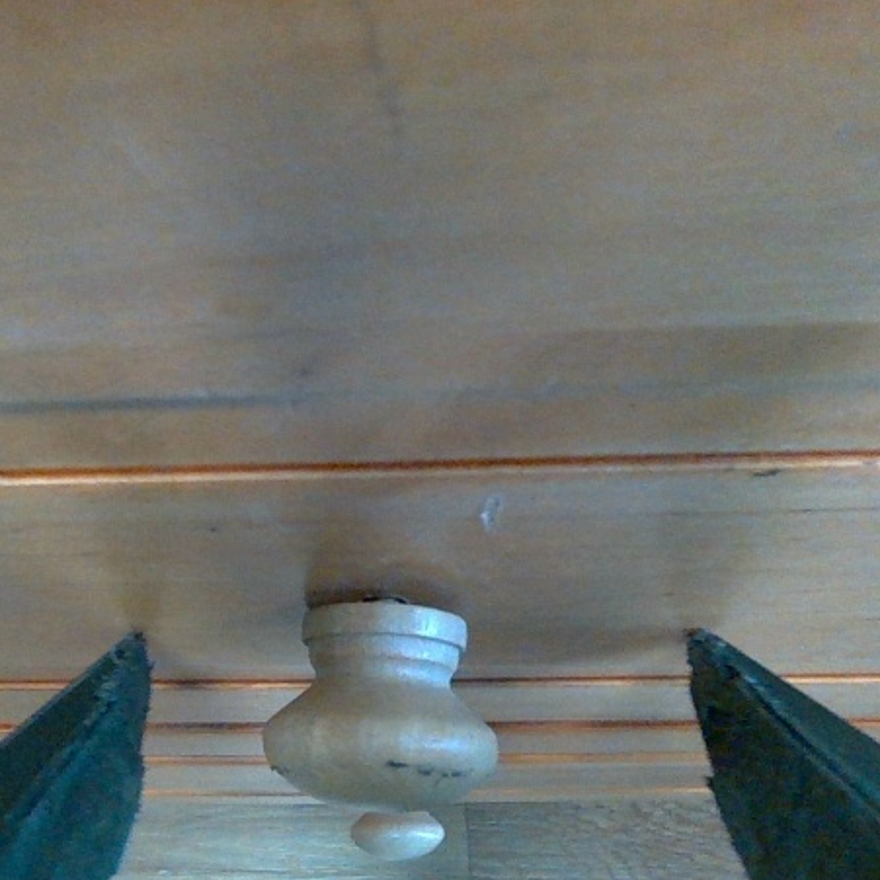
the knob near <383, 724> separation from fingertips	2.4 cm
